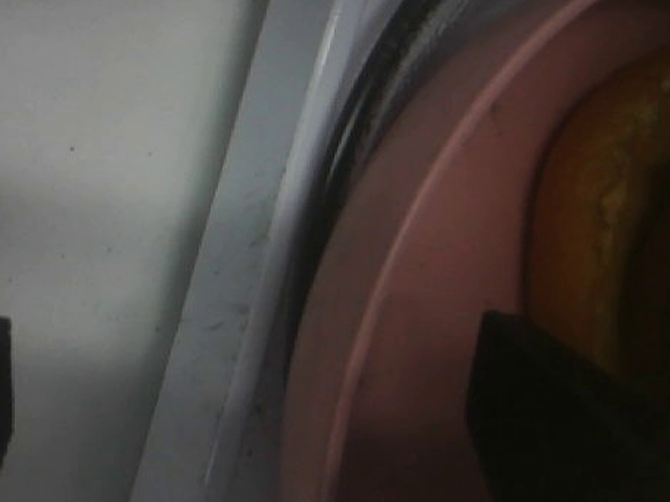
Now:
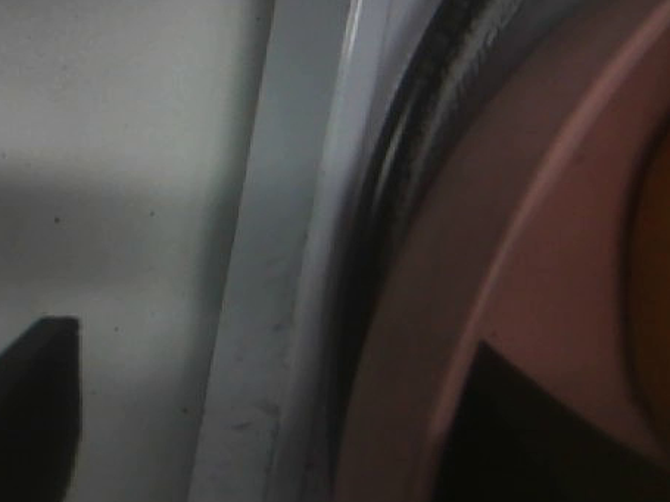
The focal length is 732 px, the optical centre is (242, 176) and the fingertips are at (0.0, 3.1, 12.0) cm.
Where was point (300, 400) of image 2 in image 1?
[266, 303]
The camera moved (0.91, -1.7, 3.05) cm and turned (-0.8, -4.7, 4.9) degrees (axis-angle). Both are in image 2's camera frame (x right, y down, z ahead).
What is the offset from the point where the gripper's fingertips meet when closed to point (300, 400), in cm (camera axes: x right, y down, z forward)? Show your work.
In image 1: (266, 303)
Lens distortion: small
Without the rotation = (266, 303) rotated by (0.8, 4.7, -4.9) degrees = (337, 288)
Parallax in y = 288 − 400 = -112 px
Pixels from centre = 288 − 176 = 112 px
Depth = (focal length × move down − pixels from centre × move ahead) ÷ parallax = (732 × (-1.7) − 112 × 3.05) ÷ (-112) = (-1244.4 − 341.6) ÷ (-112) = -1586 ÷ (-112) = 14.2 cm
Right of the camera = (x − centre x) × depth ÷ focal length = (300 − 242) × 14.2 ÷ 732 = 1.1 cm
Down from the camera = (y − centre y) × depth ÷ focal length = (400 − 176) × 14.2 ÷ 732 = 4.3 cm
From the fingertips = (right, down, depth) − fingertips = (1.1, 4.3, 14.2) − (0.0, 3.1, 12.0) = (1.1, 1.2, 2.2) cm
Would the fingertips close on that exact spot? maybe
